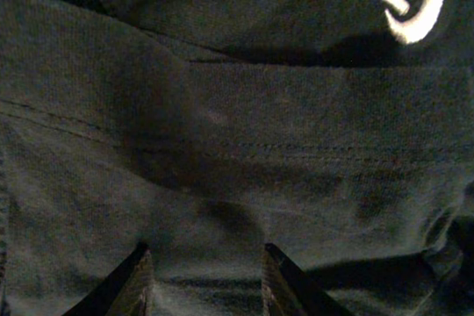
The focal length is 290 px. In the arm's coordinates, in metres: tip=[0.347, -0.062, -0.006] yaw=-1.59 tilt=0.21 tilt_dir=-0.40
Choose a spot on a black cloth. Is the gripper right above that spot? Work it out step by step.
Black cloth: at (206, 128)
Spot straight below the gripper: (205, 247)
Offset right in the picture ≈ 0.000 m
Offset up in the picture ≈ 0.043 m
Picture right, in the arm's axes = (cos(yaw), sin(yaw)) = (cos(-1.59), sin(-1.59)) = (-0.019, -1.000)
Picture up, in the arm's axes = (-sin(yaw), cos(yaw)) = (1.000, -0.019)
Move = offset right · picture right + offset up · picture up = 0.000 · (-0.019, -1.000) + 0.043 · (1.000, -0.019) = (0.043, -0.001) m
Goal = tip + move = (0.347, -0.062) + (0.043, -0.001) = (0.390, -0.063) m
Length of the move = √(0.043² + (-0.001)²) = 0.043 m
Lined up (within 0.02 m)? 0.043 ≥ 0.02, so no
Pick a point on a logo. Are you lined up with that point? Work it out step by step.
Logo: at (410, 31)
Spot straight below the gripper: (205, 247)
Offset right in the picture ≈ 0.064 m
Offset up in the picture ≈ 0.073 m
Picture right, in the arm's axes = (cos(yaw), sin(yaw)) = (cos(-1.59), sin(-1.59)) = (-0.019, -1.000)
Picture up, in the arm's axes = (-sin(yaw), cos(yaw)) = (1.000, -0.019)
Move = offset right · picture right + offset up · picture up = 0.064 · (-0.019, -1.000) + 0.073 · (1.000, -0.019) = (0.072, -0.065) m
Goal = tip + move = (0.347, -0.062) + (0.072, -0.065) = (0.419, -0.127) m
Length of the move = √(0.072² + (-0.065)²) = 0.097 m
Lined up (within 0.02 m)? 0.097 ≥ 0.02, so no
